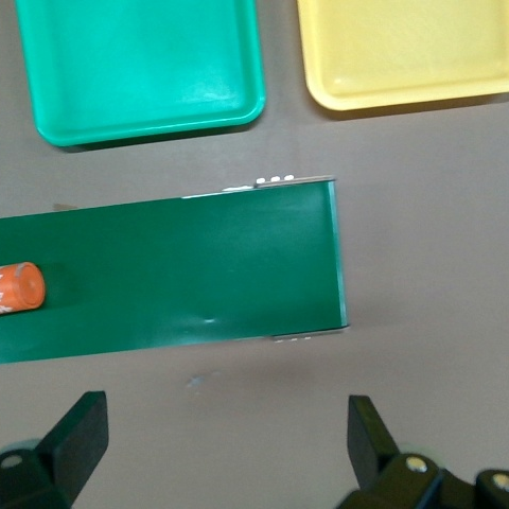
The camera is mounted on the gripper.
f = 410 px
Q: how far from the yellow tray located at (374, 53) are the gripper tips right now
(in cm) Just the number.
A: 43.8
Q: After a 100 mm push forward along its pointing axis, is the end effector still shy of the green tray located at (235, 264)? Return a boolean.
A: True
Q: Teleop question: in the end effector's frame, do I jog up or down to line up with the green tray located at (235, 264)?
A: up
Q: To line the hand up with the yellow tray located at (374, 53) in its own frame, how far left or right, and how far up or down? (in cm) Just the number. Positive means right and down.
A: 14.5, -25.3
